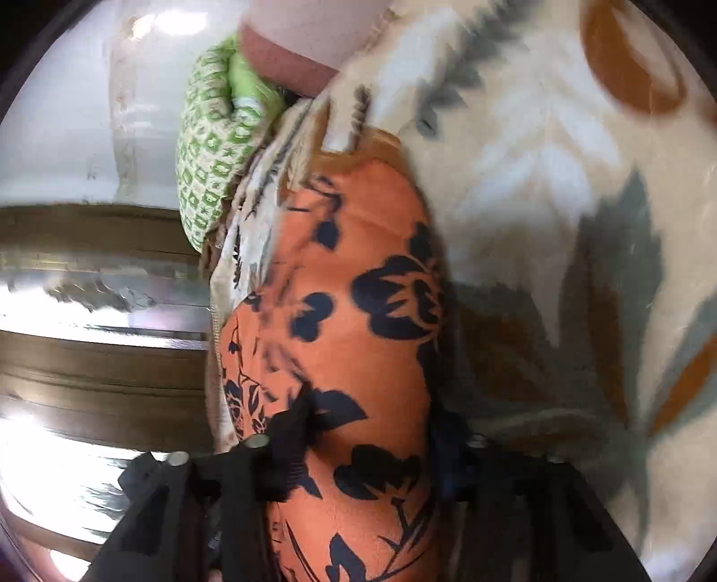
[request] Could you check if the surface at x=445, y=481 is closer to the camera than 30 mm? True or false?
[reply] false
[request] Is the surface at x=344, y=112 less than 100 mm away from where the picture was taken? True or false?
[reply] false
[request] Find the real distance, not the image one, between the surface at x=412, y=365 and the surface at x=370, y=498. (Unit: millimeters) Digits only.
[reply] 53
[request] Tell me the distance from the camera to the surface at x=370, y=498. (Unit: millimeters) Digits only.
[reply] 85
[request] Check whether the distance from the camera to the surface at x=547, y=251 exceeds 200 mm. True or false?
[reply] false
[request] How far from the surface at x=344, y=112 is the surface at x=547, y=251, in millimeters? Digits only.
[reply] 249
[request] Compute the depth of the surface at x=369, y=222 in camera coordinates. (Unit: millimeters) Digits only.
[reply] 109
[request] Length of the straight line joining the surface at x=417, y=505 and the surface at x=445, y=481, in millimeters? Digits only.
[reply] 32
